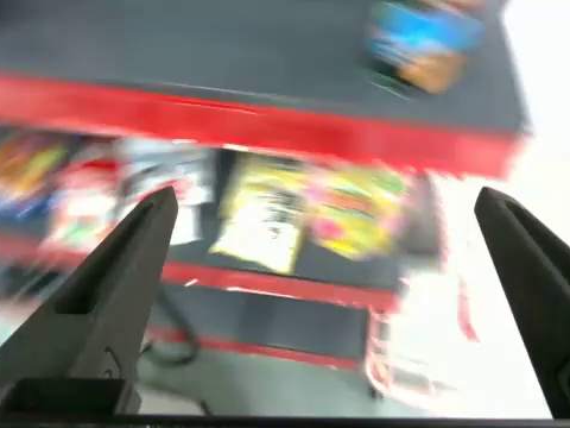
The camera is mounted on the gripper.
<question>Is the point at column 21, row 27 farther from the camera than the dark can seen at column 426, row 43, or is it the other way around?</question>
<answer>point at column 21, row 27</answer>
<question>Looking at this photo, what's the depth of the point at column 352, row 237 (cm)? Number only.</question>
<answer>64.8</answer>
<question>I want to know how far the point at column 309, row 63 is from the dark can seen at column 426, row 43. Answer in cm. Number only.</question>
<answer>9.9</answer>
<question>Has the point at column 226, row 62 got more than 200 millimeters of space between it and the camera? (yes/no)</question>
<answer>yes</answer>
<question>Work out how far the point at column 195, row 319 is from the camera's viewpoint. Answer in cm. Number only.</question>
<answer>103.5</answer>
